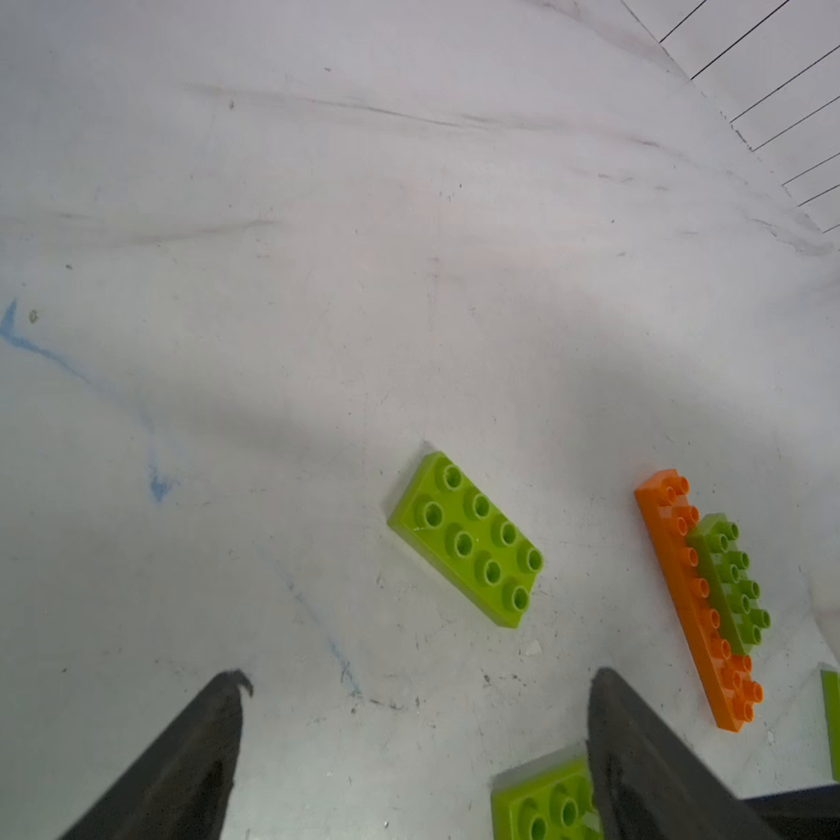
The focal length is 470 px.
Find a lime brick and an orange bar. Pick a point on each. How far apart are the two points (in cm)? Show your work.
Lime brick: pixel (731, 582), depth ≈ 25.2 cm
Orange bar: pixel (675, 553), depth ≈ 24.9 cm
Offset across the image ≈ 3.5 cm
Depth offset = 25.2 - 24.9 = 0.3 cm
Total distance = √(offset across the image² + depth offset²) = √(3.5² + 0.3²) = 3.5 cm
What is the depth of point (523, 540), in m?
0.191
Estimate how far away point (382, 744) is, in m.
0.151
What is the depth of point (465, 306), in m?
0.215
